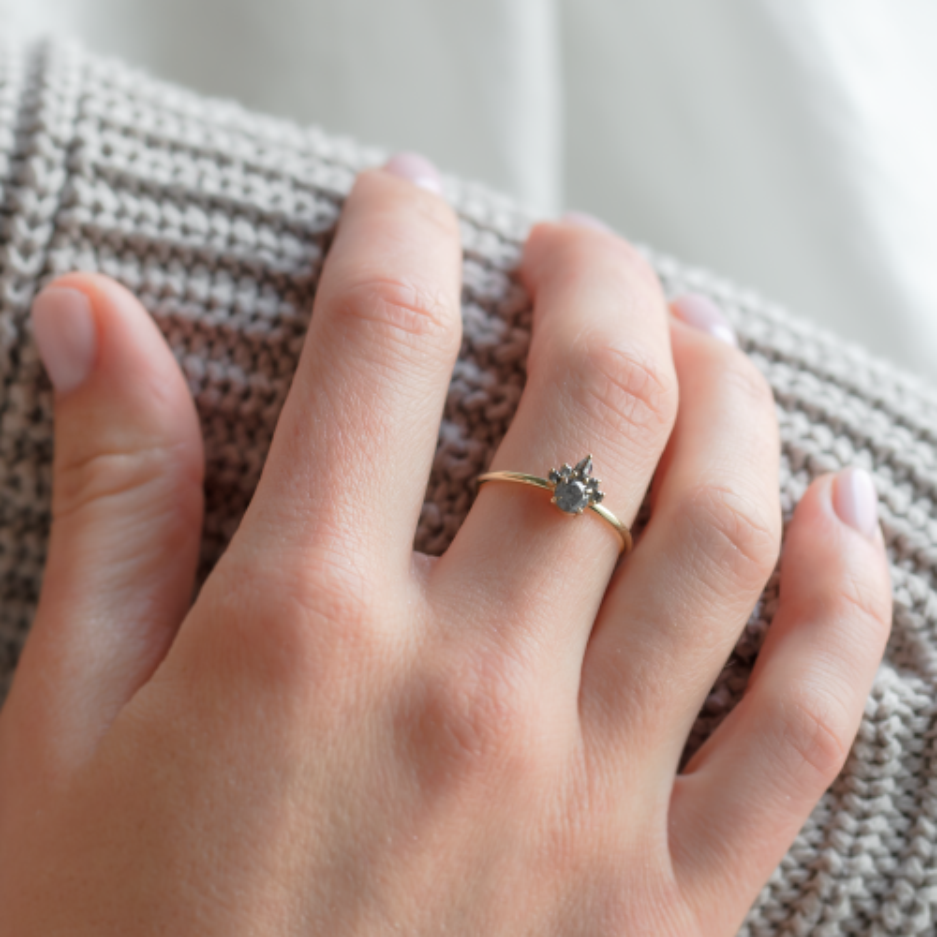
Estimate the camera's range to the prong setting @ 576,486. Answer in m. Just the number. 0.156
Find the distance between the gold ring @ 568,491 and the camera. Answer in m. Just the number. 0.156
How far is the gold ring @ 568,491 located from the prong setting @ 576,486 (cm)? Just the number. 0.1
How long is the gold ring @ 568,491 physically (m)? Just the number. 0.018
